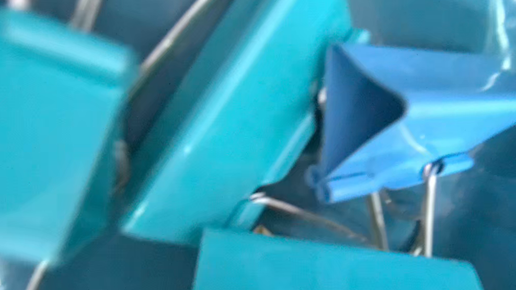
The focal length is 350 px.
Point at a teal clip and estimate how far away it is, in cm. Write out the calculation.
Location: (230, 134)
Edge pixels: (195, 62), (310, 136)
Size in pixels = √((310 − 195)² + (136 − 62)²) = 137 px
Actual size ≈ 2.7 cm
Distance = focal length × actual size ÷ size in pixels = 350 × 2.7 ÷ 137 = 6.9 cm
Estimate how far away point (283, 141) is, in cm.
7.3
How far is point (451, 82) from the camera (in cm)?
6.6
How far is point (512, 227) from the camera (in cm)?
8.4
